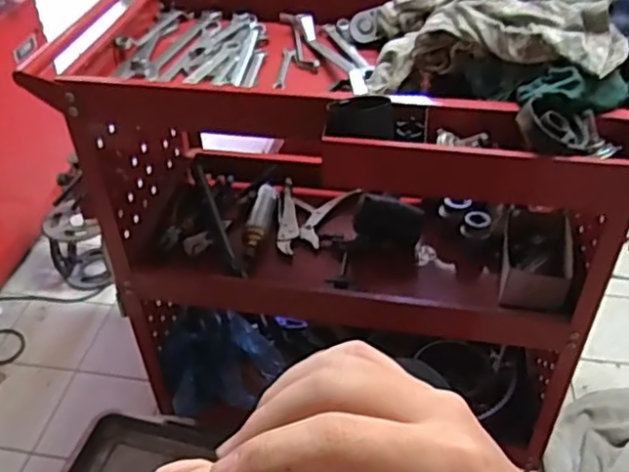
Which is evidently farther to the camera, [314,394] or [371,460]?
[314,394]

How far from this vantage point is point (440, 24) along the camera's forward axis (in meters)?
0.74

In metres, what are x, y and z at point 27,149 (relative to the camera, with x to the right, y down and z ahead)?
(-0.658, -0.194, 1.489)

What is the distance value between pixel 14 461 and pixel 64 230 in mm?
543

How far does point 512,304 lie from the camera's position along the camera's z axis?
0.93 m

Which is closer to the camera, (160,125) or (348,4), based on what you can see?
(348,4)

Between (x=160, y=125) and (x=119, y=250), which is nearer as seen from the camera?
(x=119, y=250)

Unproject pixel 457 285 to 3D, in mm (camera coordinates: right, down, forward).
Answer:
(231, 84, 1055)

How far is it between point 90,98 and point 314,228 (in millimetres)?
415

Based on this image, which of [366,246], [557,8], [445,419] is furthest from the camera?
[366,246]

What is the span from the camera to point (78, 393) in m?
1.25

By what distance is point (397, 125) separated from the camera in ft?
2.27

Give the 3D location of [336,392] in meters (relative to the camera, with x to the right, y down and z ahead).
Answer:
(0.007, 0.053, 0.213)

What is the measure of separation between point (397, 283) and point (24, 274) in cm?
95.7

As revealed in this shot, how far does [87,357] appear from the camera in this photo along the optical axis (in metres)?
1.32

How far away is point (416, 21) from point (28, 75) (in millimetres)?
468

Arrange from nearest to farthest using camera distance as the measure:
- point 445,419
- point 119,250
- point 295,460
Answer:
point 295,460 → point 445,419 → point 119,250

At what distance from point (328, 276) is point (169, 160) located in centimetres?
34.2

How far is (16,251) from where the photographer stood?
153.3 centimetres

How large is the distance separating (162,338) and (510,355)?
0.61m

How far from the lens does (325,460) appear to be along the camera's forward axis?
0.621ft

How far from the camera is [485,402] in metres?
1.10

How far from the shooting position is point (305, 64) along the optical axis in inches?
34.13
